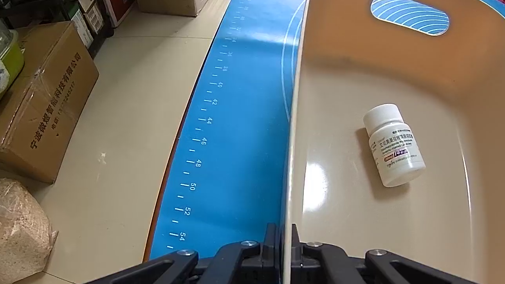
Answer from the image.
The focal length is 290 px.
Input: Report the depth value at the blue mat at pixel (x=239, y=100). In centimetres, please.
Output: Estimated at 26.0 cm.
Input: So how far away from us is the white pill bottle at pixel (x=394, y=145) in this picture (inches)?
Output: 8.4 in.
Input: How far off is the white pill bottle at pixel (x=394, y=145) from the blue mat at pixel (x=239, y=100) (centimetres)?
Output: Roughly 14.0 cm in a straight line.
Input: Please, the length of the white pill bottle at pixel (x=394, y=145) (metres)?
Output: Somewhere around 0.067 m.
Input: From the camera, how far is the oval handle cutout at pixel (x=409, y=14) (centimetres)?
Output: The depth is 34.7 cm.
